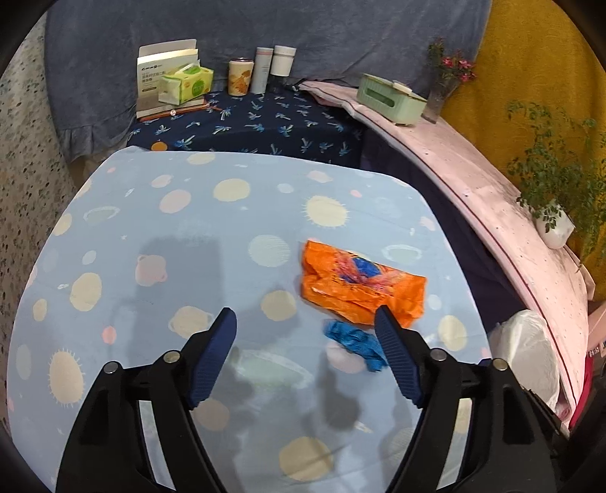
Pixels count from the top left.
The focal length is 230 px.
Seen from the camera, pixel x=472, y=208 lies at a depth of 40.1 cm.
From where the picture was taken, pixel x=347, y=429 is about 15.7 cm away.
Of pixel x=175, y=354 and pixel x=366, y=259, the one nearer the lens is pixel x=175, y=354.
Pixel x=215, y=334 lies at roughly 8.7 cm from the camera.
